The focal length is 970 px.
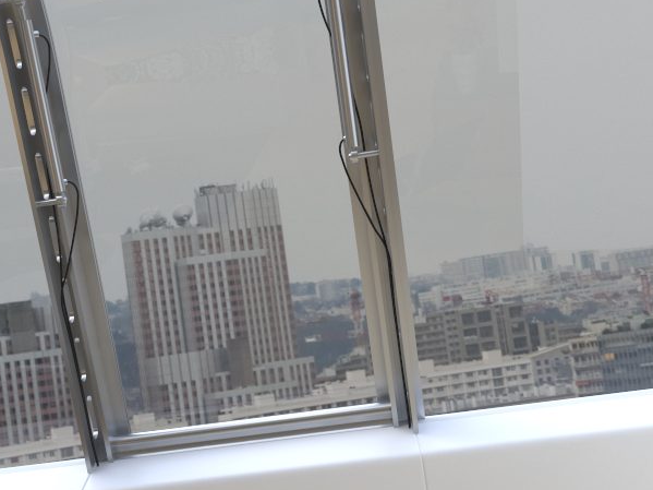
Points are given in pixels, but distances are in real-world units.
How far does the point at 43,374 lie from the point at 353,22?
2251 mm

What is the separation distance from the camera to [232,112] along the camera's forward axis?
14.6ft

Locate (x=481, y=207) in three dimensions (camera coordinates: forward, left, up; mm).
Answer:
(4563, -710, 168)

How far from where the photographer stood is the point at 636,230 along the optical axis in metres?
4.59

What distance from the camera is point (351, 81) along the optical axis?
417 cm

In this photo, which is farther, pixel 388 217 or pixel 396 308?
pixel 396 308

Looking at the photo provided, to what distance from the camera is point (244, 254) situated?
15.1 feet

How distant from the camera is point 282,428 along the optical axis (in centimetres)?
458

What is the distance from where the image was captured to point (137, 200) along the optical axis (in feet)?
14.9

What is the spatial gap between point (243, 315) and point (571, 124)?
1.74 m

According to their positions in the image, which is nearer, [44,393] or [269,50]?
[269,50]

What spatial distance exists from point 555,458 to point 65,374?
7.68 feet

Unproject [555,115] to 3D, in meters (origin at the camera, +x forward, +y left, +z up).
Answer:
(4.49, -1.02, 0.58)

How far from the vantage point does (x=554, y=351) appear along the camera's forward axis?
470cm

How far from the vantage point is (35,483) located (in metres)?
4.41

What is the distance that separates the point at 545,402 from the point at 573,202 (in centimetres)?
97

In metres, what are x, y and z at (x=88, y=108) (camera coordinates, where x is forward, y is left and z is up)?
(4.44, 1.10, 0.63)

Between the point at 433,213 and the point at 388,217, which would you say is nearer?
the point at 388,217

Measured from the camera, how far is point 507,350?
4696 millimetres

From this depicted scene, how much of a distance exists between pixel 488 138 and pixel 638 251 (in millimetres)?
878

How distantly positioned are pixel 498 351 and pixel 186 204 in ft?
5.40
